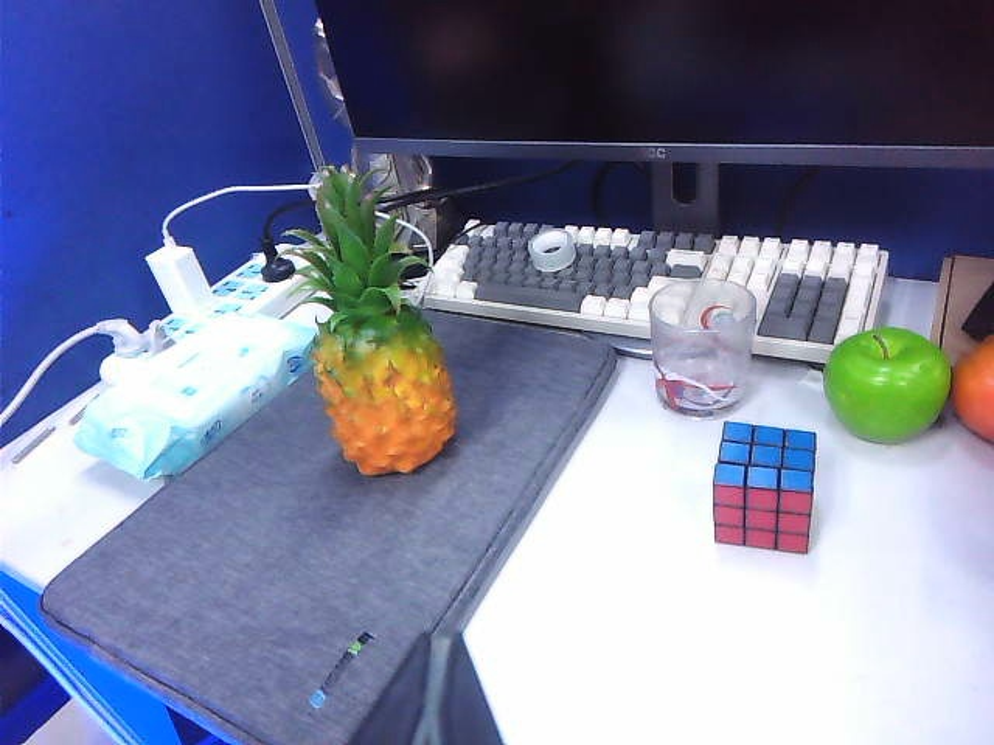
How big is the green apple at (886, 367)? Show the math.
Actual size ≈ 8.2 cm
Edges: (886, 328), (886, 441)
Size in pixels = 441 - 328 = 113 px
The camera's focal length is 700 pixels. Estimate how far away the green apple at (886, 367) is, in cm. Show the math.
Distance = focal length · actual size / size in pixels = 700 · 8.2 / 113 = 50.8 cm
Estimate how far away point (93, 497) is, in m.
0.614
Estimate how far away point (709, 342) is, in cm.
53.0
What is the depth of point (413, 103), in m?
0.658
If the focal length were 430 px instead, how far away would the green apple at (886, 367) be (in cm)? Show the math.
Distance = focal length · actual size / size in pixels = 430 · 8.2 / 113 = 31.2 cm
